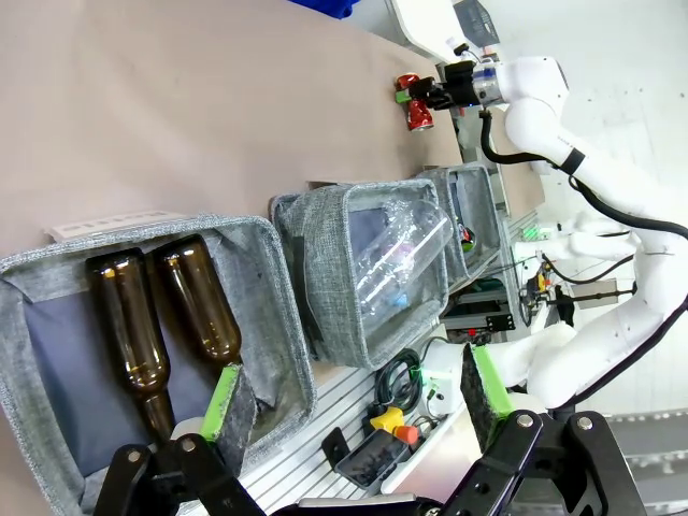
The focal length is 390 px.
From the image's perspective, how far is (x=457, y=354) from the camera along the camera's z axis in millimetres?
932

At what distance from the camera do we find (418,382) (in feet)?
2.987

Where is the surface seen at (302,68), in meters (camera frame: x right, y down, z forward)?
(-0.065, -0.307, 0.558)

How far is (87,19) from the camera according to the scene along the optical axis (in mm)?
295

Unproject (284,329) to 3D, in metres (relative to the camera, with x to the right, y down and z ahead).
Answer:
(-0.063, 0.069, 0.406)

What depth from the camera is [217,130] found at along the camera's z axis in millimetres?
428

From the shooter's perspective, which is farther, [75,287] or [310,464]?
[310,464]

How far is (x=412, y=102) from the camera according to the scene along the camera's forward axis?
0.780 meters

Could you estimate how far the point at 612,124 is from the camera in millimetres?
2565

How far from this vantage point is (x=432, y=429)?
947 mm

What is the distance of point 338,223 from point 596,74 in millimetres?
3401

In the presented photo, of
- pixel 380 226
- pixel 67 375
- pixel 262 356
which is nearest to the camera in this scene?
pixel 67 375

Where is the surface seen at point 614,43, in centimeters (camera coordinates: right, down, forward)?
(229.1, -186.8, 234.7)

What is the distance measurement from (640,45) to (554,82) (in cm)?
308.3

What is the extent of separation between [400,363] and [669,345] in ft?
10.612

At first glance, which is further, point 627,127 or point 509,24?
point 509,24

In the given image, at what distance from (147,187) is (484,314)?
6.931 feet

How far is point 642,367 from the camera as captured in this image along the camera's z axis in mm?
2720

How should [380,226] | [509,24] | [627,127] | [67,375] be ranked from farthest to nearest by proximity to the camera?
[509,24]
[627,127]
[380,226]
[67,375]

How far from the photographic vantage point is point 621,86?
95.39 inches

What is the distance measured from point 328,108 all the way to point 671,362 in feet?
12.129

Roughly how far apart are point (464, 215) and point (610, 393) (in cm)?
329.0

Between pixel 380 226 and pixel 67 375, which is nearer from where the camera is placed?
pixel 67 375
